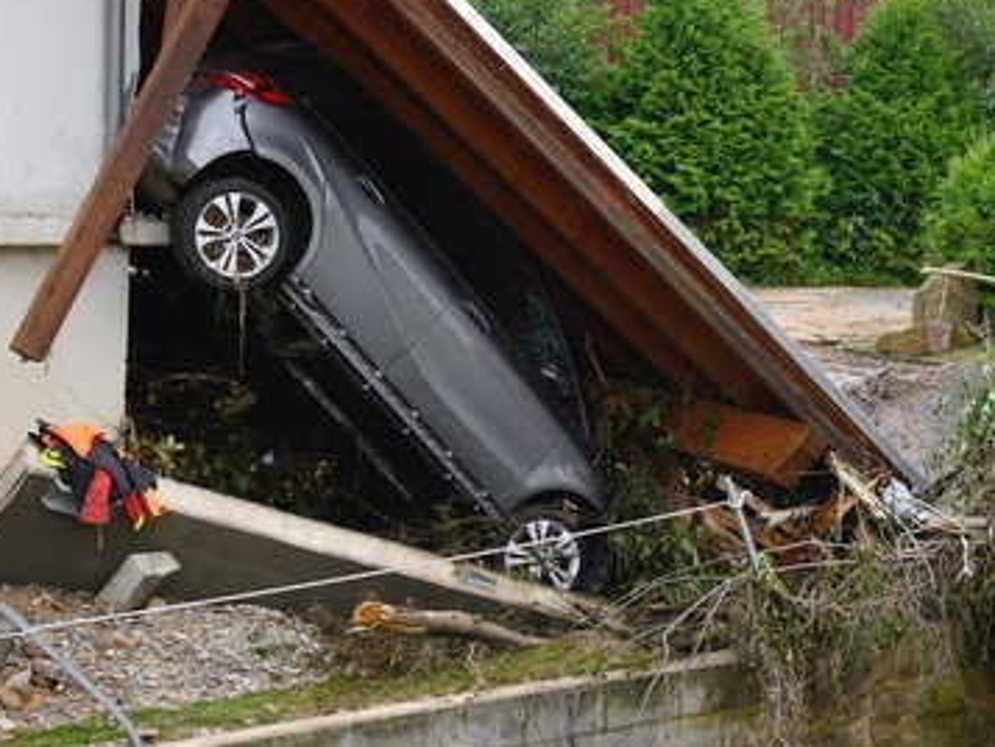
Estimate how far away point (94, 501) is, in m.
9.133
